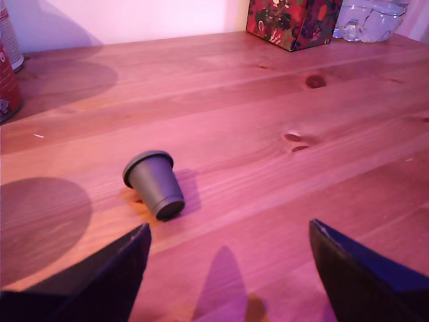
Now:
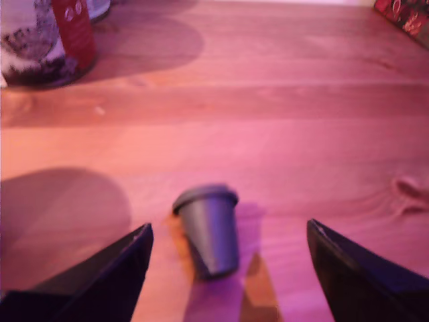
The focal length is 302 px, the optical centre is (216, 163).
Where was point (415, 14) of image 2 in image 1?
[275, 29]
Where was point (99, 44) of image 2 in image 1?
[23, 90]
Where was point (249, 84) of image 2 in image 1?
[163, 96]
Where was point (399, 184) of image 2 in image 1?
[286, 135]
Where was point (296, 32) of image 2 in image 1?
[191, 56]
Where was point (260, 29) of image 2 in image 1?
[162, 58]
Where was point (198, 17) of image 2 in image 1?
[107, 57]
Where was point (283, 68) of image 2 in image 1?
[187, 80]
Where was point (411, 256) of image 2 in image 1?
[303, 173]
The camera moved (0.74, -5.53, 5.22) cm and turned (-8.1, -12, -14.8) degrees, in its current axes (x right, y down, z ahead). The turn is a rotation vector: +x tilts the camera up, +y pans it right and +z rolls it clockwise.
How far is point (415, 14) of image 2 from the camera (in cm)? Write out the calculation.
Same point in image 1: (275, 29)
Lens distortion: small
With the camera's turn undone = (275, 29) rotated by (8.1, 12, 14.8) degrees = (397, -7)
Parallax in y = -7 - 14 = -21 px
Pixels from centre = -7 - 163 = -170 px
Depth = (focal length * move down - pixels from centre * move ahead) / parallax = (302 * (-5.53) - (-170) * 5.22) / (-21) = (-1670.06 - (-887.4)) / (-21) = -782.66 / (-21) = 37.3 cm
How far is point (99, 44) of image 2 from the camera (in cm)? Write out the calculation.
Same point in image 1: (23, 90)
Lens distortion: small
With the camera's turn undone = (23, 90) rotated by (8.1, 12, 14.8) degrees = (123, 15)
Parallax in y = 15 - 44 = -29 px
Pixels from centre = 15 - 163 = -148 px
Depth = (focal length * move down - pixels from centre * move ahead) / parallax = (302 * (-5.53) - (-148) * 5.22) / (-29) = (-1670.06 - (-772.56)) / (-29) = -897.5 / (-29) = 30.9 cm
